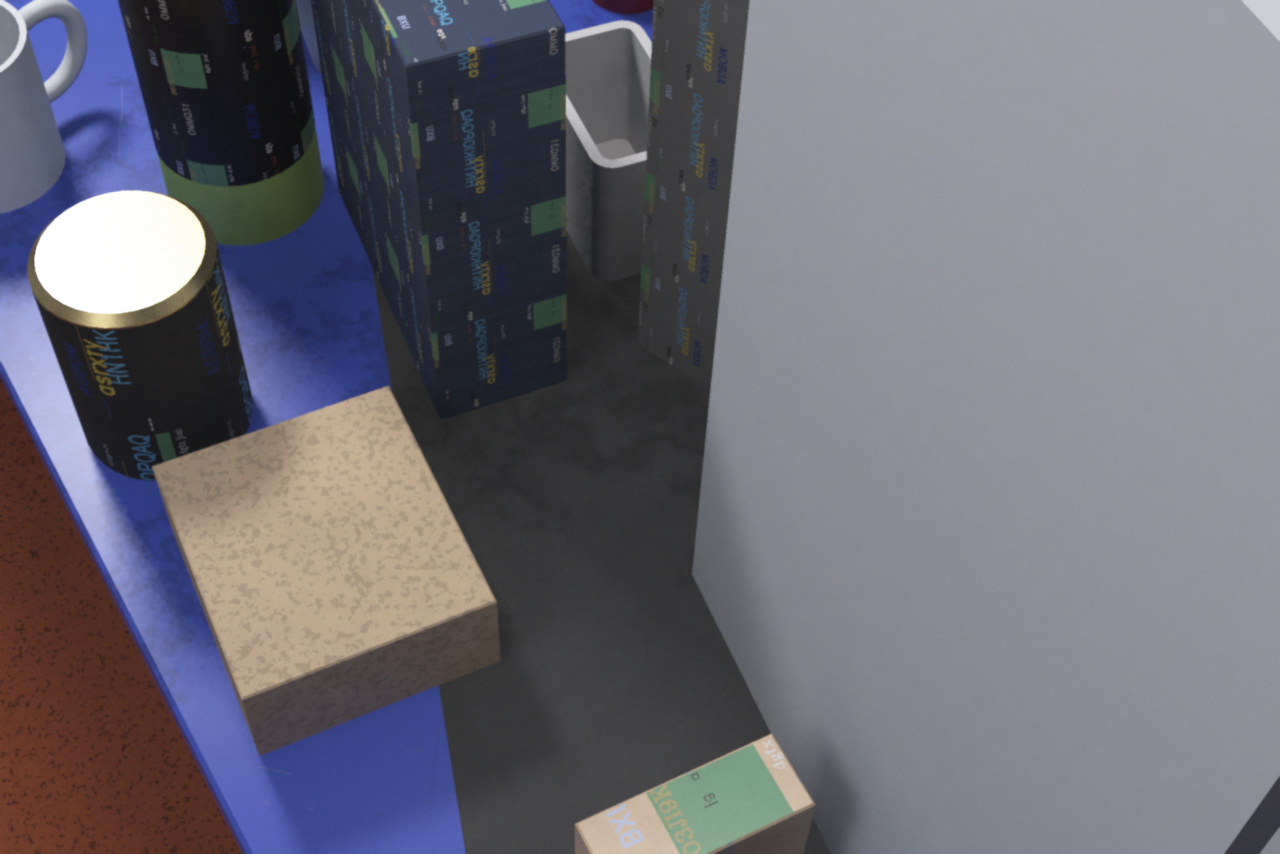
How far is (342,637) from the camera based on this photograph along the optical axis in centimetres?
66.8

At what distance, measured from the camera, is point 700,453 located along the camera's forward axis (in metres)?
0.78

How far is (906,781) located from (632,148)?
426 millimetres

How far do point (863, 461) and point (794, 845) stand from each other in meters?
0.16

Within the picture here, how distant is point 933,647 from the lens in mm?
514

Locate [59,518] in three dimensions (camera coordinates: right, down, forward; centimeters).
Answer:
(-53.2, 8.4, 161.5)

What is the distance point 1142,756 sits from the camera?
0.41 meters

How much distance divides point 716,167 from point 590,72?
0.589ft

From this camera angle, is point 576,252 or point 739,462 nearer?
point 739,462

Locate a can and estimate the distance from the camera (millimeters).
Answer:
(142, 328), 685 millimeters

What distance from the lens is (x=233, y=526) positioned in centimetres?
69.7

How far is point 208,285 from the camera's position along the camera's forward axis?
700mm

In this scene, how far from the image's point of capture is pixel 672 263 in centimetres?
76.2

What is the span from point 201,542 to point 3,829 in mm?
862

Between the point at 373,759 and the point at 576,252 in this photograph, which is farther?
the point at 576,252

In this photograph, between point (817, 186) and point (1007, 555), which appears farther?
point (817, 186)

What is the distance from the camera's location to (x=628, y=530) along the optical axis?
2.488 feet

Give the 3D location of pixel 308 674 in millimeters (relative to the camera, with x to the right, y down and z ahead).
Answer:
(-124, 93, 659)
